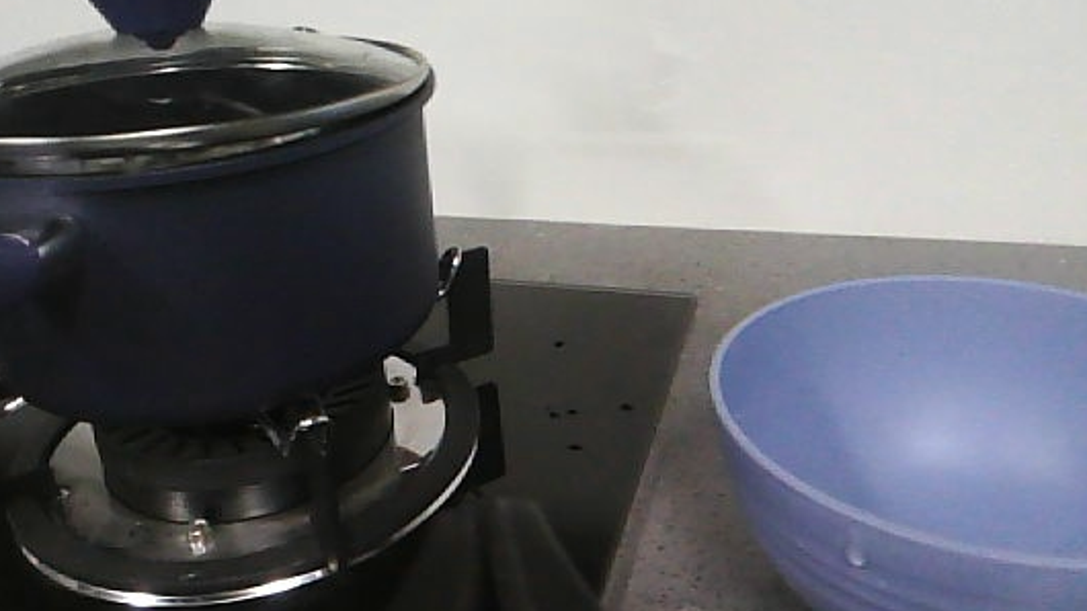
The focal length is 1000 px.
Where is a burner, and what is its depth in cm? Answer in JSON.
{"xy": [126, 521], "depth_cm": 35.2}
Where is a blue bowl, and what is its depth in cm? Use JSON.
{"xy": [932, 431], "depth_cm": 34.5}
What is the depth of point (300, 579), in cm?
32.6
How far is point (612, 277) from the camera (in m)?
0.539
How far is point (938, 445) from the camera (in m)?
0.344
